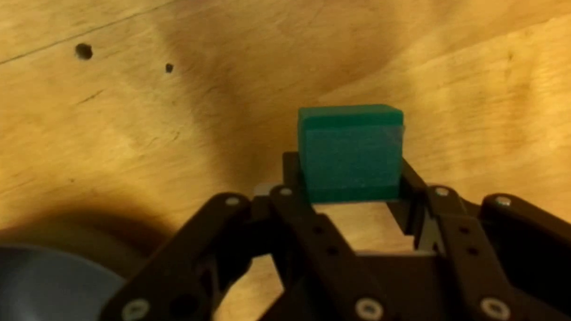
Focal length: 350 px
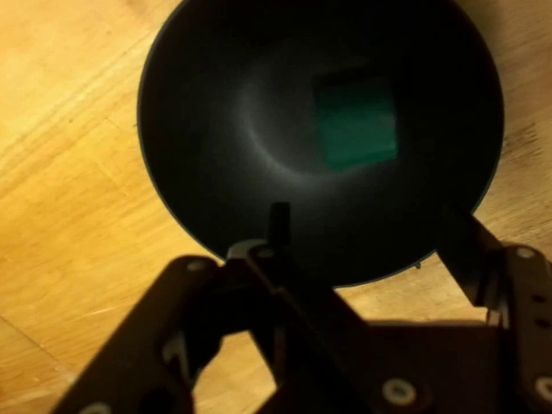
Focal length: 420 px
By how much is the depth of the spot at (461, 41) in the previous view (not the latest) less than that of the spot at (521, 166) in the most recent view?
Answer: 4.8cm
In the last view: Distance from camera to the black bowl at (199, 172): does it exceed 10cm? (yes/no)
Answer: yes
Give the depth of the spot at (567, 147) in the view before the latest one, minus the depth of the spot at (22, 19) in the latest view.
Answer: -3.6cm
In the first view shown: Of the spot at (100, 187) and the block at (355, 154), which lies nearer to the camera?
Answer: the block at (355, 154)
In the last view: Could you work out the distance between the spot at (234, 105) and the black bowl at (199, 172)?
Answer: approximately 4.4cm
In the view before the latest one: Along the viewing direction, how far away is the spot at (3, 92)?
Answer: approximately 20.6cm
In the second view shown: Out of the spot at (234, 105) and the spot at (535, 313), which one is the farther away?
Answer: the spot at (234, 105)
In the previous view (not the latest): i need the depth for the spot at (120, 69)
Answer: approximately 20.5cm
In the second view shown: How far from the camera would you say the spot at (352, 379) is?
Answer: approximately 7.0cm
